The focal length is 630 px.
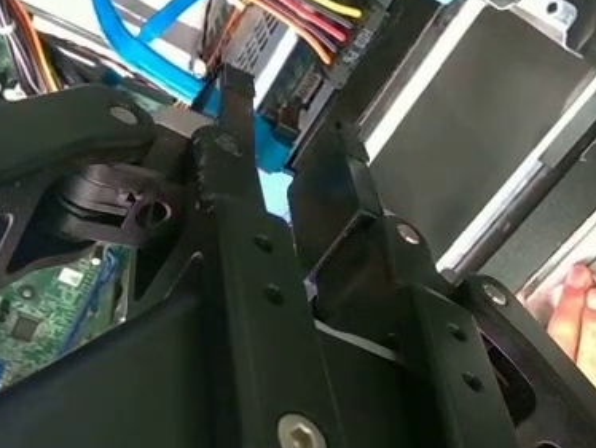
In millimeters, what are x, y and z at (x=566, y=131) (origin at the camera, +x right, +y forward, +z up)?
(78, 188, 27)

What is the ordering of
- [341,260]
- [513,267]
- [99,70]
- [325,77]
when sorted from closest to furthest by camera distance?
[341,260], [325,77], [513,267], [99,70]

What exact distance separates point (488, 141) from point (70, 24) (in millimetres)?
212

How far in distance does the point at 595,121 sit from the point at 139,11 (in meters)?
0.223

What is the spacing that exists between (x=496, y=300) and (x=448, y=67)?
185 millimetres

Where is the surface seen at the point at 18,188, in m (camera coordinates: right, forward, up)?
(-0.040, 0.087, 0.005)

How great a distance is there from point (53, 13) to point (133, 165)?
0.237 meters

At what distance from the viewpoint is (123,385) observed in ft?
0.236

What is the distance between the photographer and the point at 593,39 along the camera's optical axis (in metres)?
0.171

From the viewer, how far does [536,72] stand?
22.3 centimetres

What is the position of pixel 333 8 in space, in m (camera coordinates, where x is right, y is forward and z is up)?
(0.010, 0.166, 0.058)

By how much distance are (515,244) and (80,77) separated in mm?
184

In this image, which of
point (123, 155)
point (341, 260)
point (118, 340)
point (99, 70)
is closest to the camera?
point (118, 340)

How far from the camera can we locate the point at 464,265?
211 millimetres

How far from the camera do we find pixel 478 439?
83 millimetres

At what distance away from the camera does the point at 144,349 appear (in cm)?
7.7

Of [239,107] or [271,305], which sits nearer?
[271,305]

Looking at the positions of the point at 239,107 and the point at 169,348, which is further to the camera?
the point at 239,107

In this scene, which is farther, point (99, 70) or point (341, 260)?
point (99, 70)

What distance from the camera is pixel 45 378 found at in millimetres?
68

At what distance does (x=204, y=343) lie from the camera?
82mm

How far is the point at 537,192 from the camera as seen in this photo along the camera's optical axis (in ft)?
0.643
